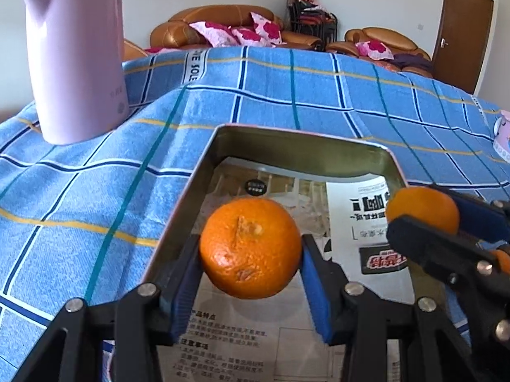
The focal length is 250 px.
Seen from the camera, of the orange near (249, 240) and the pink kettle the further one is the pink kettle.
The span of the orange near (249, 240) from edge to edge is 4.3 centimetres.
